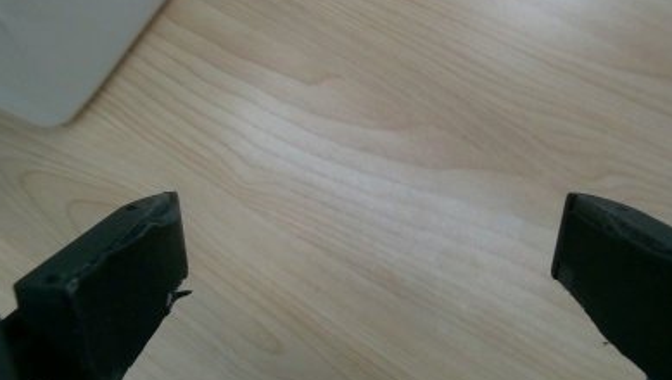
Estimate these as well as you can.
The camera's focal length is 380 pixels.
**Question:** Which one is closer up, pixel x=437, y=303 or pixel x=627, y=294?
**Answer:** pixel x=627, y=294

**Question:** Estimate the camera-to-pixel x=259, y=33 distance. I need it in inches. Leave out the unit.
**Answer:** 8.1

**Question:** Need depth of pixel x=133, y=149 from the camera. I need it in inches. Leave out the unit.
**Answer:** 7.4

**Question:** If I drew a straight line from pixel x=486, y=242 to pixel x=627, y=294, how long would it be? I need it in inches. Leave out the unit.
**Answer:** 4.5

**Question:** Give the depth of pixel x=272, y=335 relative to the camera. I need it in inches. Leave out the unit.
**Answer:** 6.7

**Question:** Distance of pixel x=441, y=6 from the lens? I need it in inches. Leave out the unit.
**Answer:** 8.4

